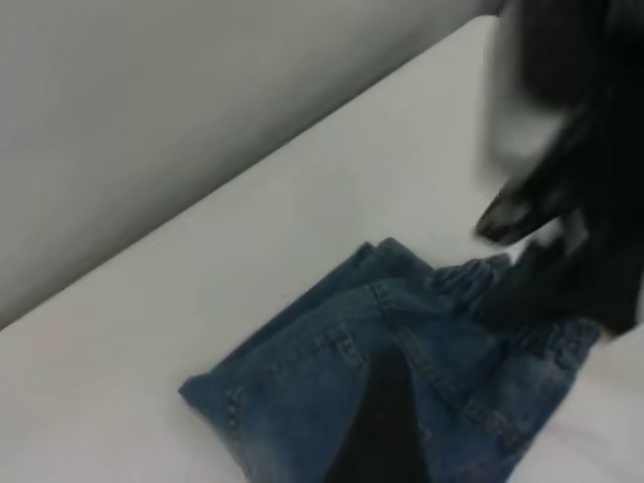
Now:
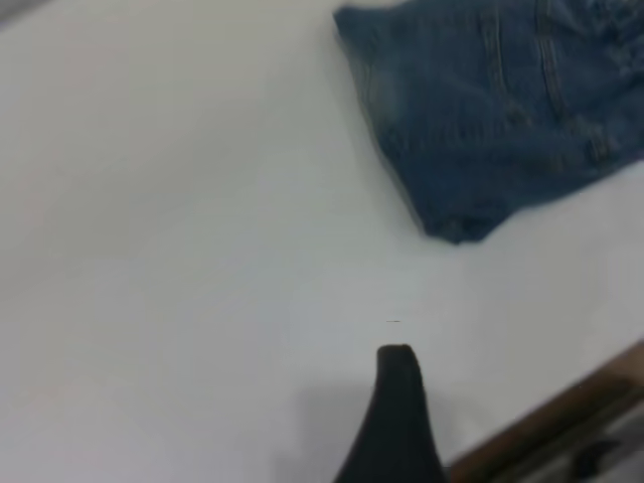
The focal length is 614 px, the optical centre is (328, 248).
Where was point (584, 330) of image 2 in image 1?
out of view
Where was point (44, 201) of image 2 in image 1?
out of view
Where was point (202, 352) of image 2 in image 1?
out of view
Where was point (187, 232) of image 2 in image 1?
out of view
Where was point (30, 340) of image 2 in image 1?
out of view
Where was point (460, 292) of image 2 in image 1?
out of view
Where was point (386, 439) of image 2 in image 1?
on the gripper
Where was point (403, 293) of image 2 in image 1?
out of view
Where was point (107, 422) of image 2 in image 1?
out of view
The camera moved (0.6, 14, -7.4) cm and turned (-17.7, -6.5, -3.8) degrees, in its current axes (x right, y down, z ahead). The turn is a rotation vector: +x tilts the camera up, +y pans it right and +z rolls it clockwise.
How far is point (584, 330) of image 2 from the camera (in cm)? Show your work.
In image 1: out of view, so can't triangulate
Depth by eye ≈ 53.5 cm
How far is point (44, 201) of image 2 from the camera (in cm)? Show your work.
In image 1: out of view, so can't triangulate
Depth by eye ≈ 55.9 cm
